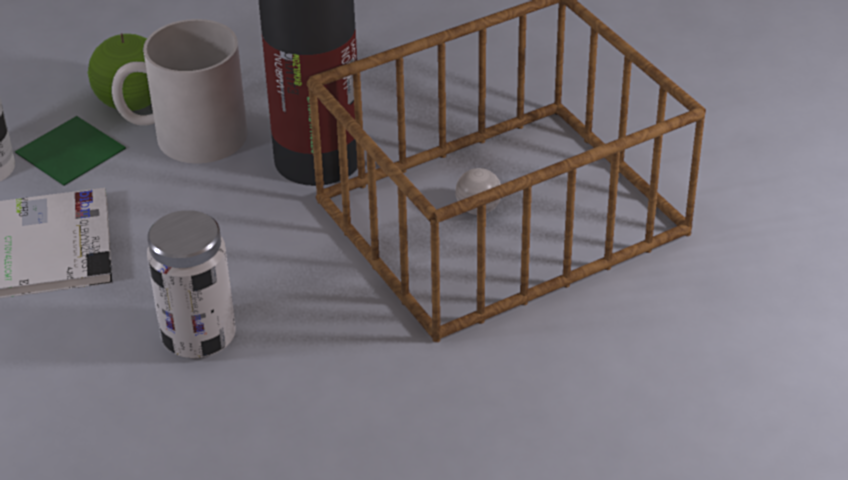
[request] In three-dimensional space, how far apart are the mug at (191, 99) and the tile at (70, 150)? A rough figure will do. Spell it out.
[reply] Fifteen centimetres.
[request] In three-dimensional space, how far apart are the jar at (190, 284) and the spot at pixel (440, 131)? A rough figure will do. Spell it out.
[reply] Thirty-six centimetres.
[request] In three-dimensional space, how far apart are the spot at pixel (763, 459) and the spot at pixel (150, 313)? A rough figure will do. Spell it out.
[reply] Fifty-five centimetres.
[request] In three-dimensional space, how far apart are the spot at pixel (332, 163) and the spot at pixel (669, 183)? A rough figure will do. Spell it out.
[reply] Thirty-three centimetres.
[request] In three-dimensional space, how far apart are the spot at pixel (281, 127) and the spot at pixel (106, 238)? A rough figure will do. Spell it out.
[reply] Twenty centimetres.
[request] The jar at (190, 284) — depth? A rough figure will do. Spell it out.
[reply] One hundred forty centimetres.
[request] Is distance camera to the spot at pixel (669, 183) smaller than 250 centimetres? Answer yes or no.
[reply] Yes.
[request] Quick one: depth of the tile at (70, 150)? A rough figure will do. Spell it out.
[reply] One hundred sixty-eight centimetres.
